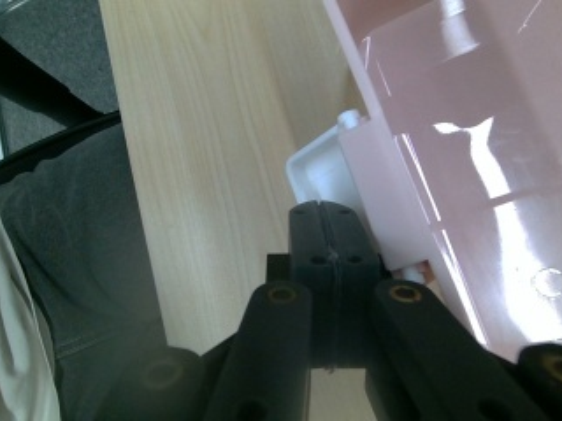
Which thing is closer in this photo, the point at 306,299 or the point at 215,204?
the point at 306,299

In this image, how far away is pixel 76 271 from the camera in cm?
33.2

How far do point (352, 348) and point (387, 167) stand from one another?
0.043 m

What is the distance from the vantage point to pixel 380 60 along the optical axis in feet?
0.678

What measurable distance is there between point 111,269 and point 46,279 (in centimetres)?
5.9

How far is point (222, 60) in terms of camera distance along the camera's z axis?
0.778ft

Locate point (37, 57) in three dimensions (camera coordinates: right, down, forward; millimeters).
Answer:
(-703, -445, 1103)

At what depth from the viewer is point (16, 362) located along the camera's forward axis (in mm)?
301

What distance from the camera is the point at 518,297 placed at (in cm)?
18.2

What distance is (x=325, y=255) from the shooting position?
3.39 inches

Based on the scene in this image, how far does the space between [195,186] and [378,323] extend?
182mm

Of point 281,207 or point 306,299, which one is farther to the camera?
point 281,207

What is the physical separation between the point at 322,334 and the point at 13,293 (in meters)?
0.335

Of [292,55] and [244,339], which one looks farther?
[292,55]

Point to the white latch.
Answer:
(322, 172)

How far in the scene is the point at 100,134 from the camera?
1.193ft

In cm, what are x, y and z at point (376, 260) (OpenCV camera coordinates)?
(2.1, 1.1, 8.4)

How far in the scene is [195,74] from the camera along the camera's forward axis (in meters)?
0.241
